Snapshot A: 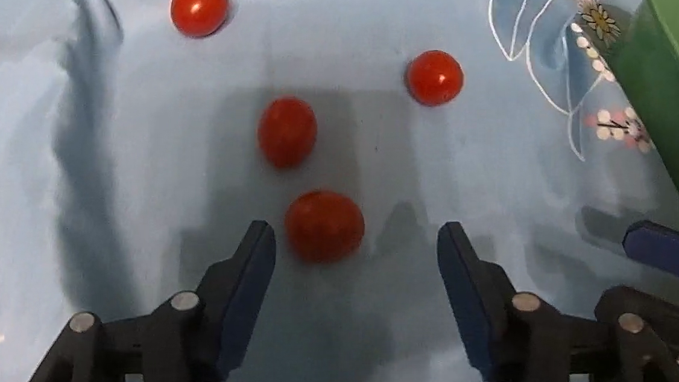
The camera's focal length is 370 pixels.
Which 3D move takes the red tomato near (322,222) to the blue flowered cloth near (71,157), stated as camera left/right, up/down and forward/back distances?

9.9 cm left; 2.2 cm up; 1.5 cm back.

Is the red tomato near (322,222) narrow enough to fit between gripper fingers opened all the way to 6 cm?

Yes.

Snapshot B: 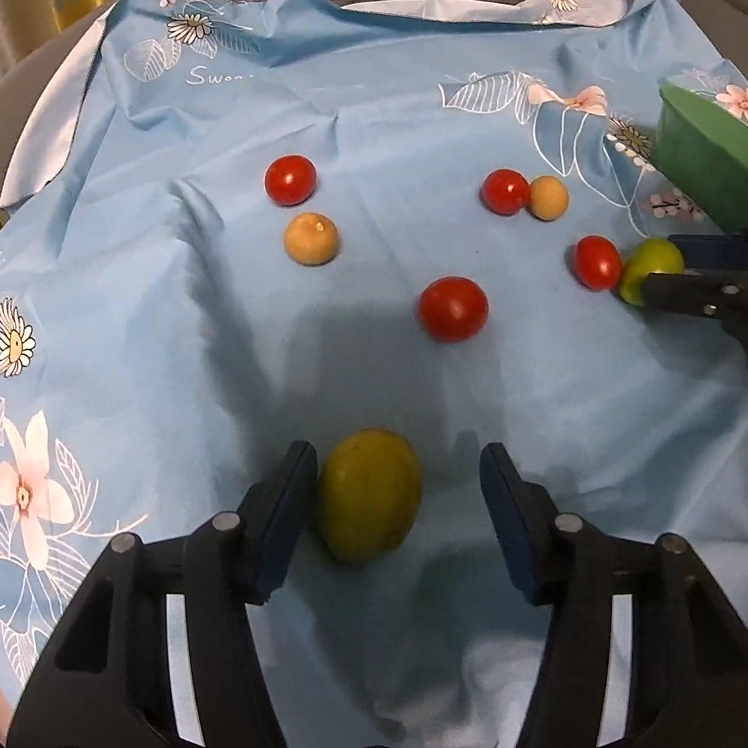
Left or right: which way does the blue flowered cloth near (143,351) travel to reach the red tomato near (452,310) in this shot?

Right.

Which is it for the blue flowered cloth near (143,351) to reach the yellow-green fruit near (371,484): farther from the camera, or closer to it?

Closer.

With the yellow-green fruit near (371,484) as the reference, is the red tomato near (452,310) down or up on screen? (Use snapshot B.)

Up.

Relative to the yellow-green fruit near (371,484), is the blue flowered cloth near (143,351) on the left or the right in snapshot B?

Left.

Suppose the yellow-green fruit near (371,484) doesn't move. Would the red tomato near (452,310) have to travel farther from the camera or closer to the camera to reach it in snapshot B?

Closer.

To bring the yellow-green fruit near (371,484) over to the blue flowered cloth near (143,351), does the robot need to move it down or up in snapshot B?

Up.

